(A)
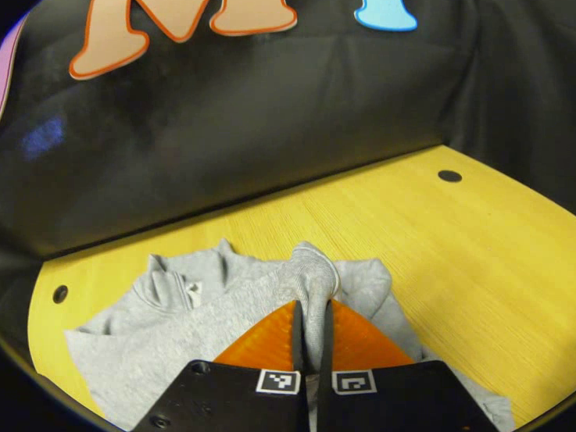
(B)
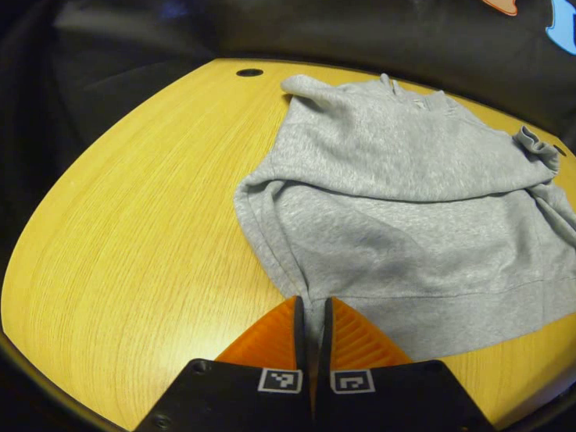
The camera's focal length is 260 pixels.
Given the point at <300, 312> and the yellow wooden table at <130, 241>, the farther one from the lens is the yellow wooden table at <130, 241>.
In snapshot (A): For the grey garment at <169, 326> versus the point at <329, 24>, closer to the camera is the grey garment at <169, 326>.
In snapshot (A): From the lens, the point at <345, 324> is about 10.8 centimetres away.
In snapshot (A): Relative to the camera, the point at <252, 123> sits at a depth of 36.4 centimetres.
